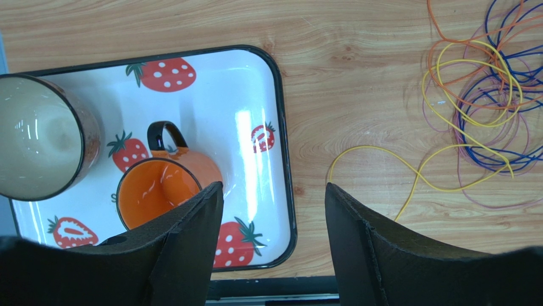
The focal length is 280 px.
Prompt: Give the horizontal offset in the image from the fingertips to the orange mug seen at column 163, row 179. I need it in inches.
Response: 5.4 inches to the left

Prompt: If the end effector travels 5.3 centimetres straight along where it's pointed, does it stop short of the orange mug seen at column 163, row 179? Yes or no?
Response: Yes

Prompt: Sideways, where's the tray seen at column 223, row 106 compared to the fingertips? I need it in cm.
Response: 6.3 centimetres to the left

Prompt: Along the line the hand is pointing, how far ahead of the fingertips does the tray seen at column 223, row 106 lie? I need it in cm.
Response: 17.3 centimetres

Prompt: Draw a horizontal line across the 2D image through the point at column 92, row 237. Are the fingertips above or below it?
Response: Above

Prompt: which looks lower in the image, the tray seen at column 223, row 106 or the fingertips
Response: The fingertips

